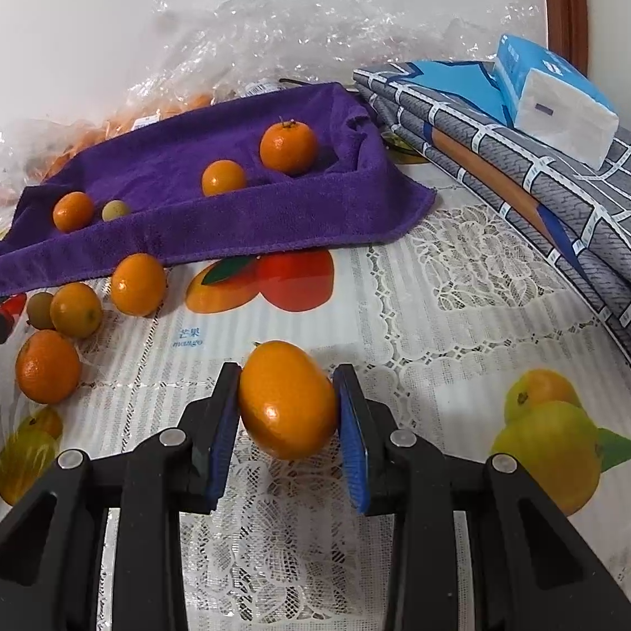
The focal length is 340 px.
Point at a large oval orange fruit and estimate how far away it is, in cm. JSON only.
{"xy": [285, 396], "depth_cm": 9.3}
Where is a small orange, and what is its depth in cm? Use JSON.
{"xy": [48, 364], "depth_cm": 14.1}
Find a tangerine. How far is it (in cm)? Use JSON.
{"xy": [288, 145], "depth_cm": 22.4}
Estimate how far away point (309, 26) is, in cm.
34.7
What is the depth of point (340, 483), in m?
0.106
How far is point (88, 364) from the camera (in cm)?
16.7
